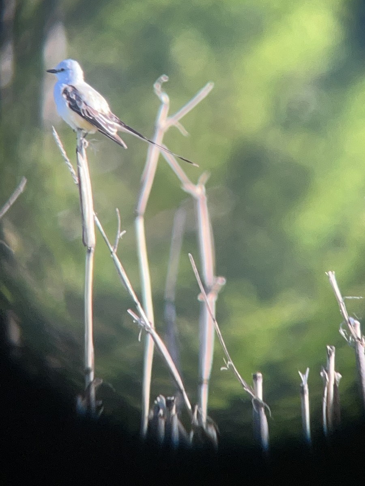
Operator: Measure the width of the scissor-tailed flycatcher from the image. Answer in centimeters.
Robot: Close to 6.4 centimetres.
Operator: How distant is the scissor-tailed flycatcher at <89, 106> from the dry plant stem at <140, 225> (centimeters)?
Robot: Roughly 18.9 centimetres.
